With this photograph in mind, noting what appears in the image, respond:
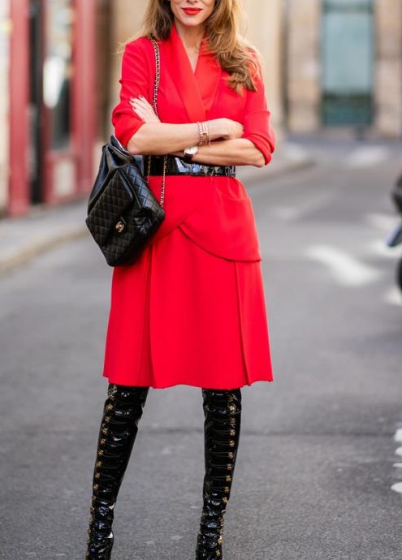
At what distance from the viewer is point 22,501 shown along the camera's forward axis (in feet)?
17.0

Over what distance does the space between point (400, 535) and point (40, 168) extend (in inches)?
454

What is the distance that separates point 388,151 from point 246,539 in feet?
87.7

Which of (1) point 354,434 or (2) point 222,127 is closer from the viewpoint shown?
(2) point 222,127

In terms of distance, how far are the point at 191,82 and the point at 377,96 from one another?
108ft

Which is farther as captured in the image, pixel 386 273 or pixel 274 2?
pixel 274 2

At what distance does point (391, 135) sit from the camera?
3654 centimetres

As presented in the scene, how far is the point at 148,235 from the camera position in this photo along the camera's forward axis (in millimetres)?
4120

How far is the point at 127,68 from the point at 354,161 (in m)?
23.6

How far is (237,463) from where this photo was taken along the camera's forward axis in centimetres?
571

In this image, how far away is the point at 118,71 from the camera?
21.4 meters

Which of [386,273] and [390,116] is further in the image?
[390,116]

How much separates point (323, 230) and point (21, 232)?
317 centimetres

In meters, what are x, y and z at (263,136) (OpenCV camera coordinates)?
(0.18, -0.42, 4.27)

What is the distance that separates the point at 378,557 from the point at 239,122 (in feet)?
4.64

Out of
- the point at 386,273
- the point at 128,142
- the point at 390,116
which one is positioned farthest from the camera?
the point at 390,116

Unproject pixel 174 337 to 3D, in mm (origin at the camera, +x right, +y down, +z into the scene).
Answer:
(-77, 165, 4222)

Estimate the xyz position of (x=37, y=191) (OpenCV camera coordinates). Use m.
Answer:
(-1.78, -0.96, 15.91)

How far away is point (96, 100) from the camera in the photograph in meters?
20.6

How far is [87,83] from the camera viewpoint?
56.8ft

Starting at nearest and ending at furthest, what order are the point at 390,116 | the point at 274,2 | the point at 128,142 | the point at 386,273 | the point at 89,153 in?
the point at 128,142 → the point at 386,273 → the point at 89,153 → the point at 274,2 → the point at 390,116

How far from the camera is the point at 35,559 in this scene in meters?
4.54

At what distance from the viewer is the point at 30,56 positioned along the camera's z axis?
15.7 metres
